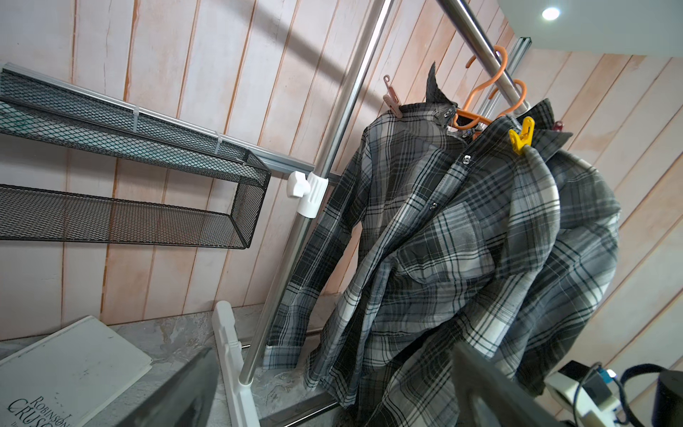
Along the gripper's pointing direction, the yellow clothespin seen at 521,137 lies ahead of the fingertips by 0.26 metres.
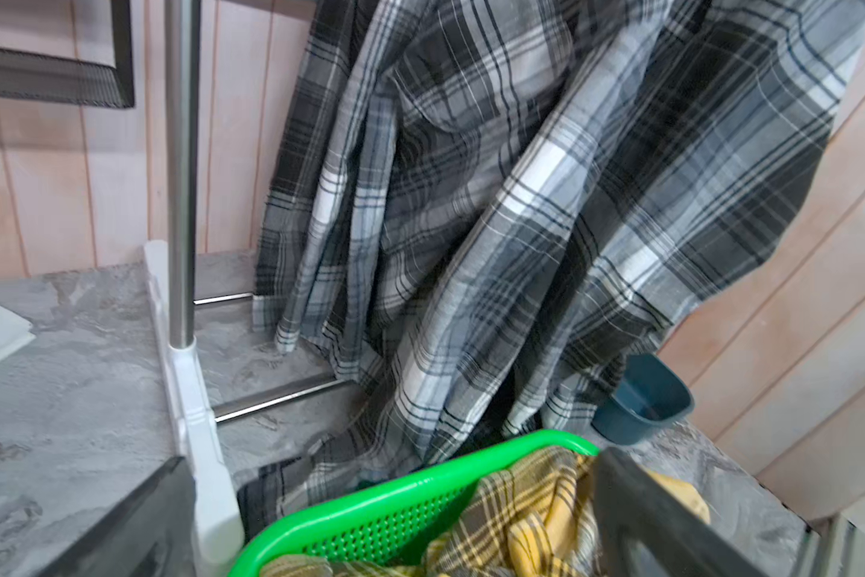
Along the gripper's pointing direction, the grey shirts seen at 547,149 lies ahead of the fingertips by 0.19 metres.
